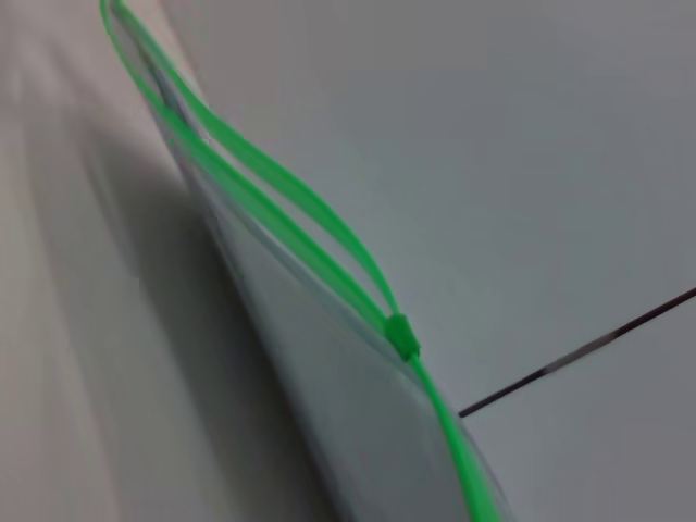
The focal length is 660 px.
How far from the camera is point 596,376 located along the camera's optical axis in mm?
407

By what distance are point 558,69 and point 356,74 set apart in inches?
5.44

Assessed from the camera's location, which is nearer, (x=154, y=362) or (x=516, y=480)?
(x=154, y=362)

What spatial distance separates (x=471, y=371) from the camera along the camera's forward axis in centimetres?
43.1

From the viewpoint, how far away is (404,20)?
46.6 centimetres

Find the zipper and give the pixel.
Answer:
(273, 208)

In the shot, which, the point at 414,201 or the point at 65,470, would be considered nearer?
the point at 65,470

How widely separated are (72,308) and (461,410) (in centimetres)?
26.3

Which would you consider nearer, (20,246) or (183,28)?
(20,246)

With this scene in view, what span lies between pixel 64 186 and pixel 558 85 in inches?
12.02

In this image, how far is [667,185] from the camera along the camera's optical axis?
0.404 metres

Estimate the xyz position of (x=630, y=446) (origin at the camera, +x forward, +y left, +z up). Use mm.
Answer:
(400, -165, -111)

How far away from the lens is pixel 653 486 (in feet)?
1.294

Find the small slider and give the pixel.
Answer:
(402, 338)

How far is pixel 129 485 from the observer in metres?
0.231

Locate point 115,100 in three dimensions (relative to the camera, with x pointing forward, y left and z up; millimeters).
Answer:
(371, 134, 91)

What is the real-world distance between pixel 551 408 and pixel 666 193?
0.149 m

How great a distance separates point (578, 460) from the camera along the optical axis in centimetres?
40.7

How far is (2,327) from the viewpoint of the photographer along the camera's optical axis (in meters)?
0.220
